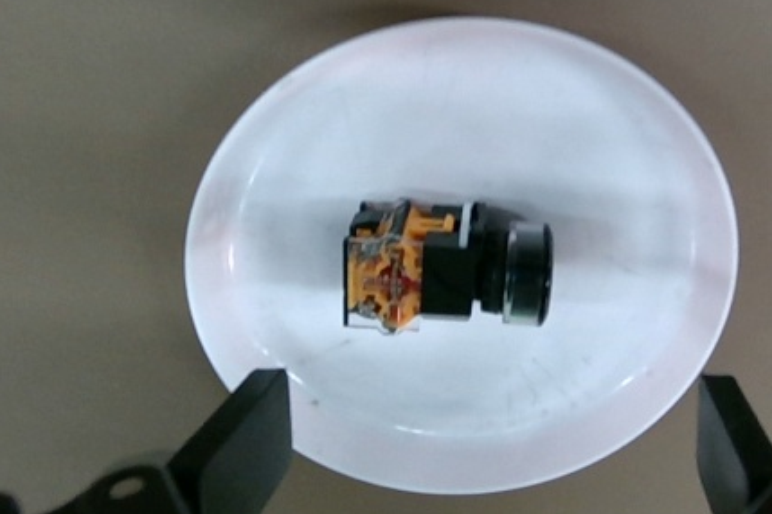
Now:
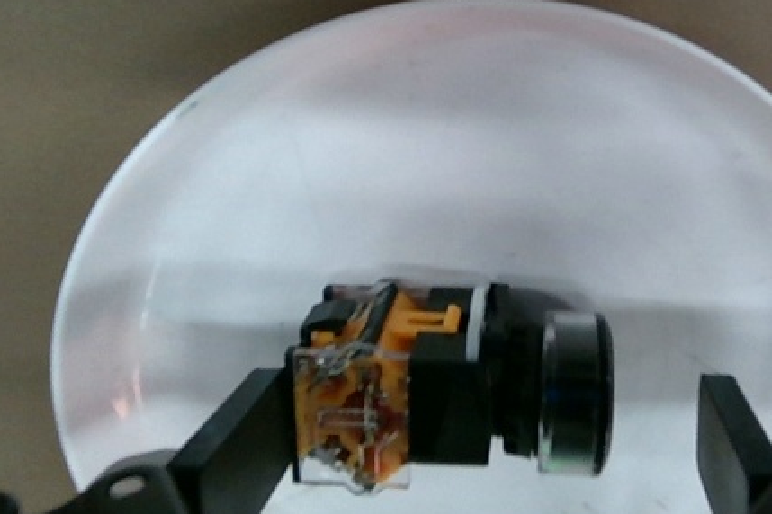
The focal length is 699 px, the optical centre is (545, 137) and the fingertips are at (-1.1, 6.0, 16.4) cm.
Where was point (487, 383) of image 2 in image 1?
[472, 261]
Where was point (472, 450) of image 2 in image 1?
[460, 306]
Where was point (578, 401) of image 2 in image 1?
[529, 278]
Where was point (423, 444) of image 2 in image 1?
[429, 302]
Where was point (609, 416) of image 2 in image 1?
[549, 287]
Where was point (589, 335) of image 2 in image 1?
[538, 237]
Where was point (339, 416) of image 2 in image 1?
[375, 282]
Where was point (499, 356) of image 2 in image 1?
[480, 245]
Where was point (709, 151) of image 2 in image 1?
[621, 118]
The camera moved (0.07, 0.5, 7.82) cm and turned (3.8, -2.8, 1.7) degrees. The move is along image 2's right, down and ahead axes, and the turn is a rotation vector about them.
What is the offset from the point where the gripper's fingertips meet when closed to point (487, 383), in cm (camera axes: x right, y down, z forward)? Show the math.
Same point in image 1: (472, 261)
Lens distortion: small
Corrected for the turn = (472, 261) rotated by (-3.8, 2.8, -1.7) degrees = (510, 311)
Parallax in y = 311 - 383 = -72 px
Pixels from centre = 311 - 137 = 174 px
Depth = (focal length * move down - pixels from centre * move ahead) / parallax = (699 * 0.5 - 174 * 7.82) / (-72) = (349.5 - 1360.68) / (-72) = -1011.18 / (-72) = 14.0 cm
Right of the camera = (x - centre x) * depth / focal length = (487 - 545) * 14.0 / 699 = -1.2 cm
Down from the camera = (y - centre y) * depth / focal length = (383 - 137) * 14.0 / 699 = 4.9 cm
From the fingertips = (right, down, depth) - fingertips = (-1.2, 4.9, 14.0) - (-1.1, 6.0, 16.4) = (-0.1, -1.1, -2.4) cm
Between the fingers? maybe
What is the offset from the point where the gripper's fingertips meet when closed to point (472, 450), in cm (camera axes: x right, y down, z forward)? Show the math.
Same point in image 1: (460, 306)
Lens distortion: small
Corrected for the turn = (460, 306) rotated by (-3.8, 2.8, -1.7) degrees = (499, 357)
Parallax in y = 357 - 450 = -93 px
Pixels from centre = 357 - 137 = 220 px
Depth = (focal length * move down - pixels from centre * move ahead) / parallax = (699 * 0.5 - 220 * 7.82) / (-93) = (349.5 - 1720.4) / (-93) = -1370.9 / (-93) = 14.7 cm
Right of the camera = (x - centre x) * depth / focal length = (472 - 545) * 14.7 / 699 = -1.5 cm
Down from the camera = (y - centre y) * depth / focal length = (450 - 137) * 14.7 / 699 = 6.6 cm
From the fingertips = (right, down, depth) - fingertips = (-1.5, 6.6, 14.7) - (-1.1, 6.0, 16.4) = (-0.4, 0.6, -1.7) cm
Between the fingers? yes
